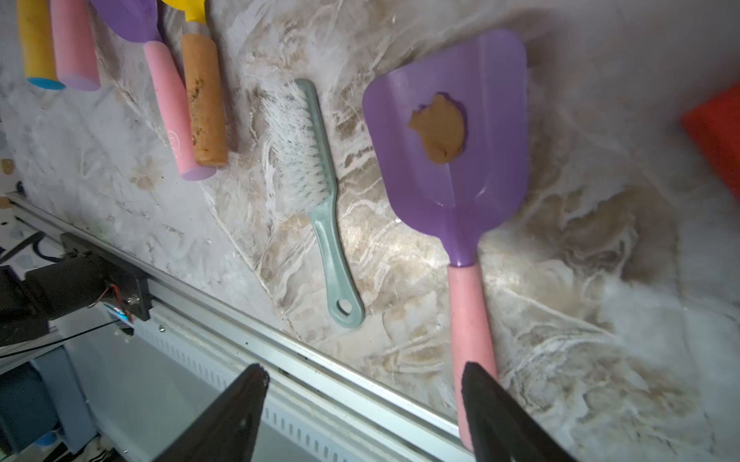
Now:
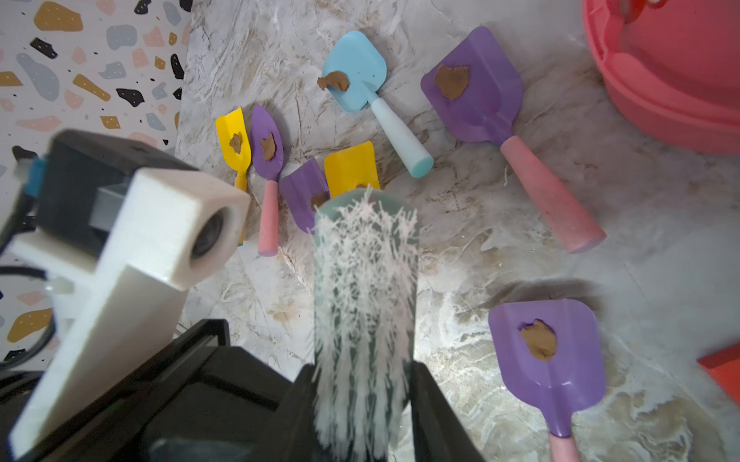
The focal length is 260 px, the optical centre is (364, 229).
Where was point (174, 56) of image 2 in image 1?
out of view
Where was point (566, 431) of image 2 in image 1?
[468, 259]
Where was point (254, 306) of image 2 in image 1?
[115, 176]
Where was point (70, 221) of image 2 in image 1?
moved
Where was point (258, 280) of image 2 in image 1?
[107, 138]
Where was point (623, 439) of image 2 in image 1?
[541, 260]
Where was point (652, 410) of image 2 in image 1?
[589, 213]
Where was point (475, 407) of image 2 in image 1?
[366, 252]
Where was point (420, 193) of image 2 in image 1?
out of view
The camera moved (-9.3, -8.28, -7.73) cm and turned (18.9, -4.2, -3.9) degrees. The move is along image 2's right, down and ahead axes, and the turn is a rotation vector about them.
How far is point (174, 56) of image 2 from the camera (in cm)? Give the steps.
In image 1: out of view, so can't triangulate
Estimated depth ≈ 57.9 cm
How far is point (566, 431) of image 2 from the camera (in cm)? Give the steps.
In image 1: (468, 259)
Lens distortion: small, but non-square pixels can throw off triangulation
Estimated depth ≈ 20.3 cm
